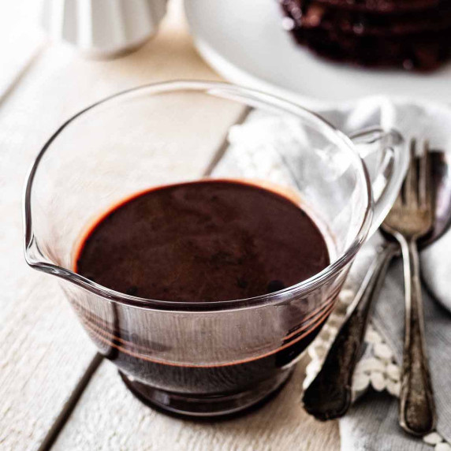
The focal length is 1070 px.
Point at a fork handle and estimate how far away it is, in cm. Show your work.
Position in the image: (414, 352)
Endpoints: (409, 240), (419, 434)
Size in the image = √((419 − 409)² + (434 − 240)²) = 194 px
Real size ≈ 8.1 cm
Distance = focal length × real size ÷ size in the image = 1070 × 8.1 ÷ 194 = 44.7 cm
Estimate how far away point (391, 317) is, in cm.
46.8
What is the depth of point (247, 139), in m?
0.534
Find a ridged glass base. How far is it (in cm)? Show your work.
Position in the image: (206, 400)
Endpoints: (141, 400), (281, 386)
Size in the image = √((281 − 141)² + (400 − 386)²) = 141 px
Real size ≈ 5.8 cm
Distance = focal length × real size ÷ size in the image = 1070 × 5.8 ÷ 141 = 44.0 cm
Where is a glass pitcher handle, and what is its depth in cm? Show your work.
Position in the image: (383, 166)
Endpoints: (378, 228), (380, 127)
Size in the image = √((380 − 378)² + (228 − 127)²) = 101 px
Real size ≈ 4.3 cm
Distance = focal length × real size ÷ size in the image = 1070 × 4.3 ÷ 101 = 45.6 cm
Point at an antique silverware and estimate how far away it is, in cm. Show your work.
Position in the image: (408, 235)
Endpoints: (412, 140), (415, 434)
Size in the image = √((415 − 412)² + (434 − 140)²) = 294 px
Real size ≈ 13.0 cm
Distance = focal length × real size ÷ size in the image = 1070 × 13.0 ÷ 294 = 47.3 cm
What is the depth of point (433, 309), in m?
0.479
